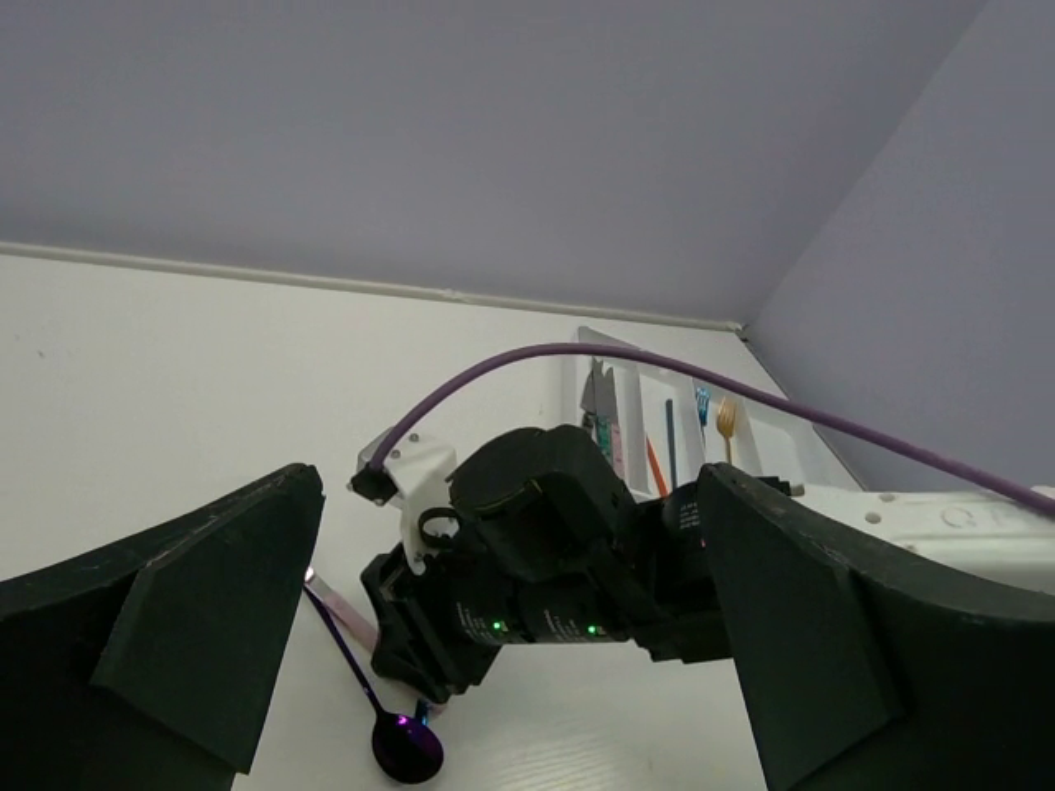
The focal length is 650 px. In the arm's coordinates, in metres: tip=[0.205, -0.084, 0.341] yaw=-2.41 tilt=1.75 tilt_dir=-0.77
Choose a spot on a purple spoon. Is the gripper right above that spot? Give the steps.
Purple spoon: at (407, 750)
Where the gripper would land: below the image
Error right in the image ≈ 0.047 m
Error up in the image ≈ 0.068 m
Image right, in the arm's axes = (cos(yaw), sin(yaw)) = (cos(-2.41), sin(-2.41)) = (-0.744, -0.668)
Image up, in the arm's axes = (-sin(yaw), cos(yaw)) = (0.668, -0.744)
Move = error right * image right + error up * image up = 0.047 * (-0.744, -0.668) + 0.068 * (0.668, -0.744) = (0.010, -0.082) m
Target = tip + move = (0.205, -0.084) + (0.010, -0.082) = (0.215, -0.166) m
Distance to move = sqrt(0.010^2 + (-0.082)^2) = 0.083 m
Lined up (within 0.02 m)? 0.083 >= 0.02, so no
